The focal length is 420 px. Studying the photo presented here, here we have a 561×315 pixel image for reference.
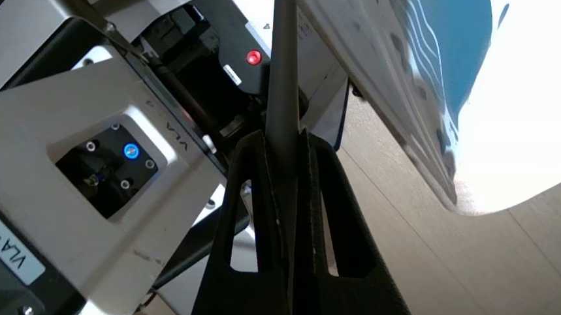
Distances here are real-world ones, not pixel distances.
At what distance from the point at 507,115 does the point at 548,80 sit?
2.5 cm

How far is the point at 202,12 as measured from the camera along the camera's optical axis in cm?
74.5

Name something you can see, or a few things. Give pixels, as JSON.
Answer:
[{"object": "grey handle", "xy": [282, 41]}]

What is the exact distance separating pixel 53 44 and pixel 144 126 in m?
0.125

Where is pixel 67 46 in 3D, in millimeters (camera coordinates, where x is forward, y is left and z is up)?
(388, 205, 107)

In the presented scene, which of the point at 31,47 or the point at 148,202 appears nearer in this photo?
the point at 148,202

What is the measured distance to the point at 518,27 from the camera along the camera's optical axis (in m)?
0.221

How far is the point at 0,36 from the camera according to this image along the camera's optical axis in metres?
0.380

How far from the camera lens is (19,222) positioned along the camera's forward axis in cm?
18.5

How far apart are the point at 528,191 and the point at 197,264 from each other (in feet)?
1.044

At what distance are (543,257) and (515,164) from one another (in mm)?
1071

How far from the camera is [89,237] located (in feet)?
0.717

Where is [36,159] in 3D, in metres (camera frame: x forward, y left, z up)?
(0.220, 0.134, -0.001)

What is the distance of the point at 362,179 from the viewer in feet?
3.685

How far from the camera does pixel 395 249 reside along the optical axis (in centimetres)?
118.2

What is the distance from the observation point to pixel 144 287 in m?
0.232

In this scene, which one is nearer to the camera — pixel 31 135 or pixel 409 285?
pixel 31 135
